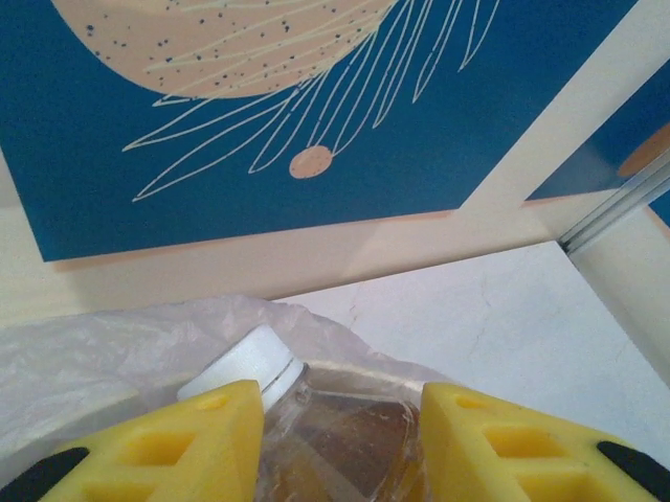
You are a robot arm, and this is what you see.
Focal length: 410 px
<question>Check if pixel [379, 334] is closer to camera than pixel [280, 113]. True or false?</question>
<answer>False</answer>
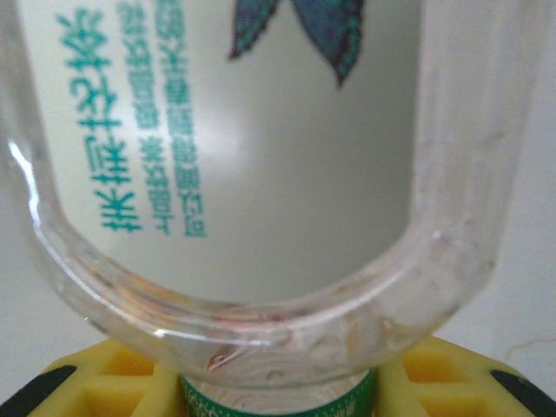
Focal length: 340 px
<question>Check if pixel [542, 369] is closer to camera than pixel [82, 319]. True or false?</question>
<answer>True</answer>
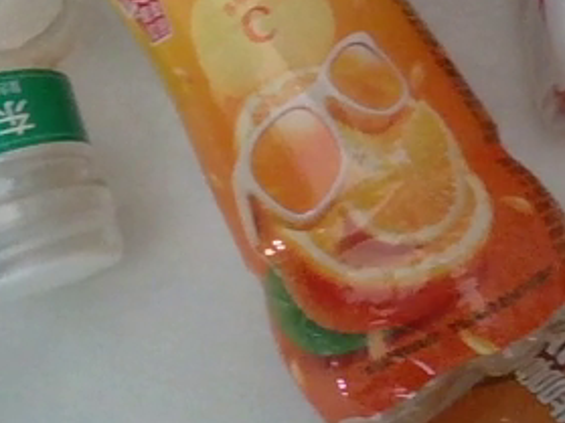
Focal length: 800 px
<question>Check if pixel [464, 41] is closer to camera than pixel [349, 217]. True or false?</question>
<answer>False</answer>
